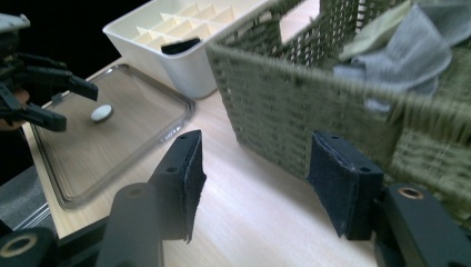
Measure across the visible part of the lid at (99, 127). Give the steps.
True span ≈ 20.3 cm
Edge pixels: (47, 168), (159, 83)
Span in the image = √((159 − 47)² + (168 − 83)²) = 141 px
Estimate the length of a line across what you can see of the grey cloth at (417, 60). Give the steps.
True span ≈ 6.5 cm
Edge pixels: (396, 32), (437, 85)
Span in the image = √((437 − 396)² + (85 − 32)²) = 67 px
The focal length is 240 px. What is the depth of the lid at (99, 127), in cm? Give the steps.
Depth = focal length × true span / span in the image = 240 × 20.3 / 141 = 34.6 cm
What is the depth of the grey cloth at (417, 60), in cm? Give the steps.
Depth = focal length × true span / span in the image = 240 × 6.5 / 67 = 23.3 cm
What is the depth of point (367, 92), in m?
0.117
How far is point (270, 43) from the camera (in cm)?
24.1
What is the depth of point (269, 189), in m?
0.225
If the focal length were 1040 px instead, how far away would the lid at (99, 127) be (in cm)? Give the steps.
Depth = focal length × true span / span in the image = 1040 × 20.3 / 141 = 149.7 cm
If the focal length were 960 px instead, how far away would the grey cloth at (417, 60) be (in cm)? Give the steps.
Depth = focal length × true span / span in the image = 960 × 6.5 / 67 = 93.1 cm
